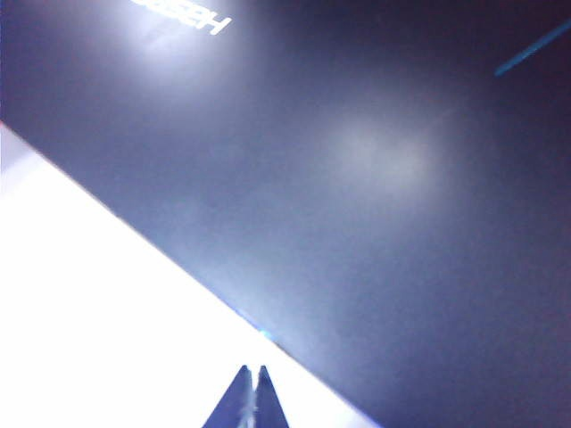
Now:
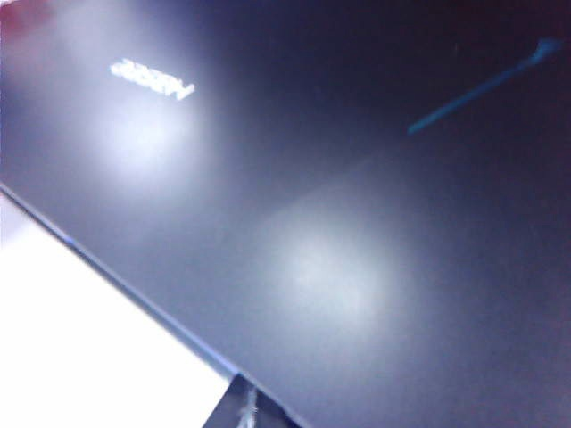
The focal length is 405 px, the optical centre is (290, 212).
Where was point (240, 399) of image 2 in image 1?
on the gripper
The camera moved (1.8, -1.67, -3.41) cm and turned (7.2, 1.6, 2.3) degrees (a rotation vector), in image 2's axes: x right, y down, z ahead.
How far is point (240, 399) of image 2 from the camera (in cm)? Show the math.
Same point in image 1: it moves with the camera, so can't triangulate
Depth ≈ 8.3 cm
